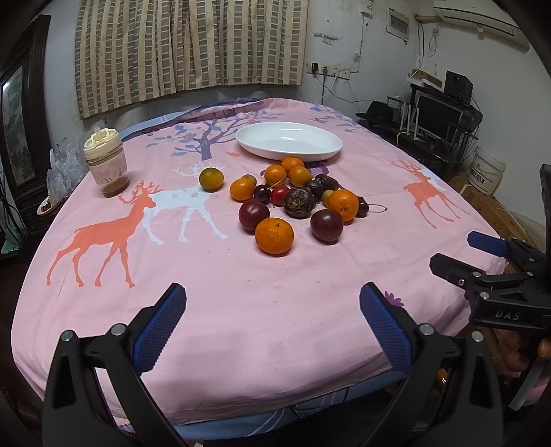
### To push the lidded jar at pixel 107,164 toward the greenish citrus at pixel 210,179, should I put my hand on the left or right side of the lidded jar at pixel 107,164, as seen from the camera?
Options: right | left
left

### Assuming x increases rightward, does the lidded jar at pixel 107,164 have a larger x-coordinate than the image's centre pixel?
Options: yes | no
no

